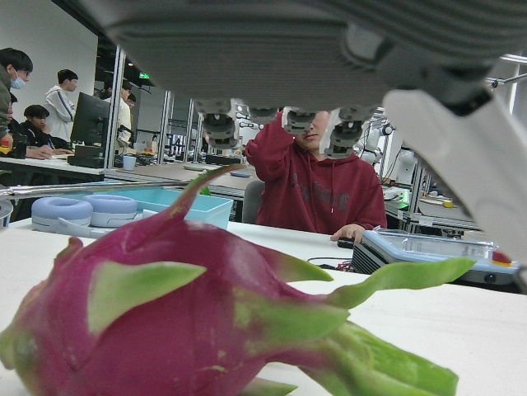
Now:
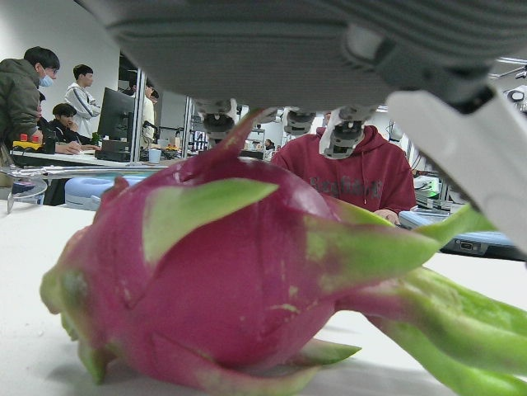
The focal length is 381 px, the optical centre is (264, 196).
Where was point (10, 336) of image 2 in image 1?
out of view
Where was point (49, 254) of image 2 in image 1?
[12, 287]
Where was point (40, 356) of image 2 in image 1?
out of view
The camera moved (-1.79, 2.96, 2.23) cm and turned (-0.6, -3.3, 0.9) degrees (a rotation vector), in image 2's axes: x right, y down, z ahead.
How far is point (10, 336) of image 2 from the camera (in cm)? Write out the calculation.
Match in image 1: out of view, so can't triangulate
Estimated depth ≈ 19.0 cm
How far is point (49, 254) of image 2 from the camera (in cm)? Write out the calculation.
Match in image 1: (12, 287)
Lens distortion: small
Corrected for the turn = (12, 287) rotated by (0.6, 3.3, -0.9) degrees = (44, 283)
Disparity in y = 283 − 254 = 29 px
Pixels from centre = 283 − 196 = 87 px
Depth = (focal length × move down − pixels from centre × move ahead) ÷ disparity = (381 × 2.96 − 87 × 2.23) ÷ 29 = (1127.76 − 194.01) ÷ 29 = 933.75 ÷ 29 = 32.2 cm
